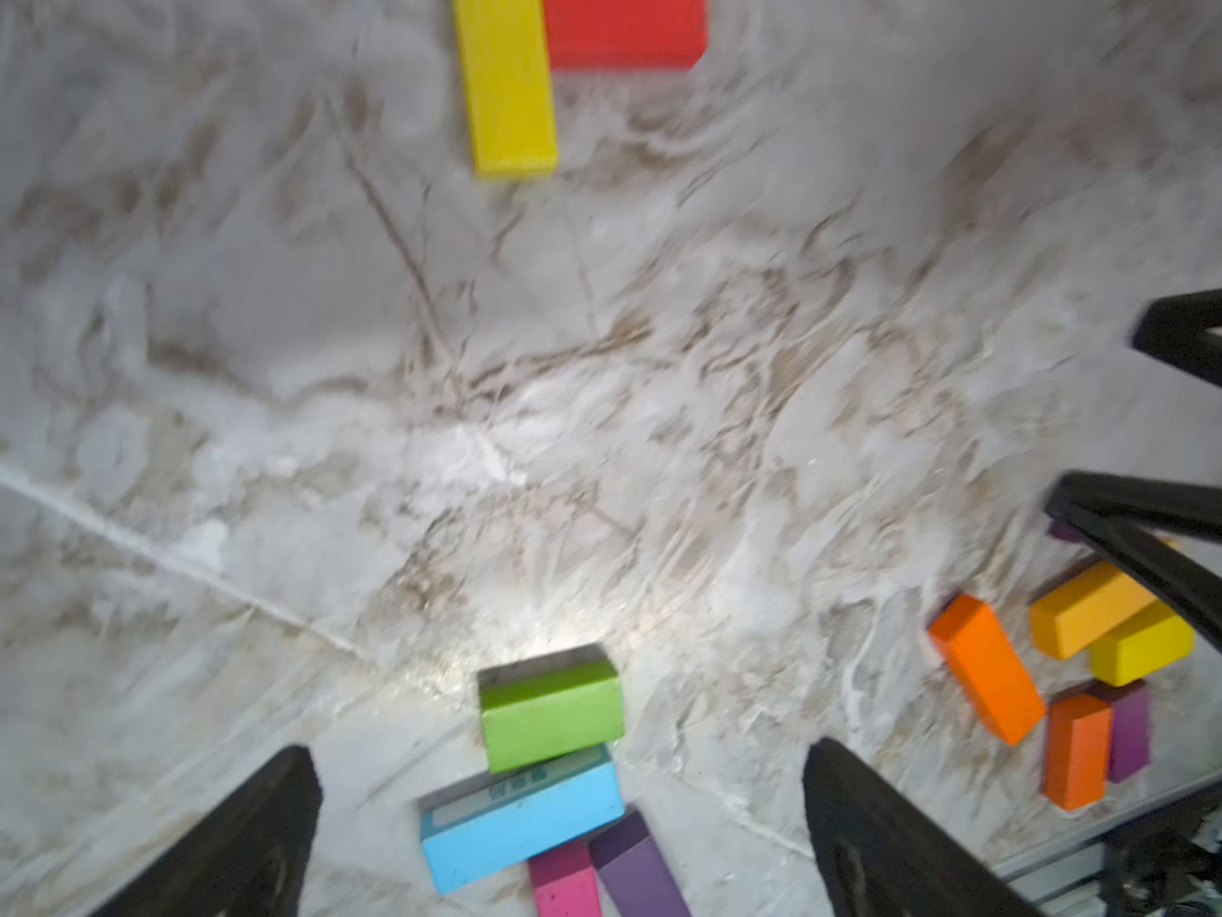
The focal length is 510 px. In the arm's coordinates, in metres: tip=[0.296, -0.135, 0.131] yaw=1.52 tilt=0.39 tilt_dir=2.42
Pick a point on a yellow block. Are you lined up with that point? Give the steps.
Yellow block: at (501, 52)
Going straight down, the gripper lands at: (485, 555)
Gap right in the picture ≈ 0.007 m
Gap up in the picture ≈ 0.167 m
Picture right, in the arm's axes = (cos(yaw), sin(yaw)) = (cos(1.52), sin(1.52)) = (0.051, 0.999)
Picture up, in the arm's axes = (-sin(yaw), cos(yaw)) = (-0.999, 0.051)
Move = gap right * picture right + gap up * picture up = 0.007 * (0.051, 0.999) + 0.167 * (-0.999, 0.051) = (-0.166, 0.016) m
Goal = tip + move = (0.296, -0.135) + (-0.166, 0.016) = (0.130, -0.119) m
Length of the move = sqrt((-0.166)^2 + 0.016^2) = 0.167 m
Lined up (within 0.02 m)? 0.167 >= 0.02, so no
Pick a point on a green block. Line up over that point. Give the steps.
Green block: at (551, 714)
Going straight down, the gripper lands at: (485, 555)
Gap right in the picture ≈ 0.024 m
Gap up in the picture ≈ -0.062 m
Picture right, in the arm's axes = (cos(yaw), sin(yaw)) = (cos(1.52), sin(1.52)) = (0.051, 0.999)
Picture up, in the arm's axes = (-sin(yaw), cos(yaw)) = (-0.999, 0.051)
Move = gap right * picture right + gap up * picture up = 0.024 * (0.051, 0.999) + (-0.062) * (-0.999, 0.051) = (0.063, 0.021) m
Goal = tip + move = (0.296, -0.135) + (0.063, 0.021) = (0.359, -0.114) m
Length of the move = sqrt(0.063^2 + 0.021^2) = 0.066 m
Lined up already (within 0.02 m)? 0.066 >= 0.02, so no
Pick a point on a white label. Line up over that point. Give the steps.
White label: at (551, 772)
Going straight down, the gripper lands at: (485, 555)
Gap right in the picture ≈ 0.026 m
Gap up in the picture ≈ -0.093 m
Picture right, in the arm's axes = (cos(yaw), sin(yaw)) = (cos(1.52), sin(1.52)) = (0.051, 0.999)
Picture up, in the arm's axes = (-sin(yaw), cos(yaw)) = (-0.999, 0.051)
Move = gap right * picture right + gap up * picture up = 0.026 * (0.051, 0.999) + (-0.093) * (-0.999, 0.051) = (0.094, 0.021) m
Goal = tip + move = (0.296, -0.135) + (0.094, 0.021) = (0.390, -0.114) m
Length of the move = sqrt(0.094^2 + 0.021^2) = 0.096 m
Lined up already (within 0.02 m)? 0.096 >= 0.02, so no
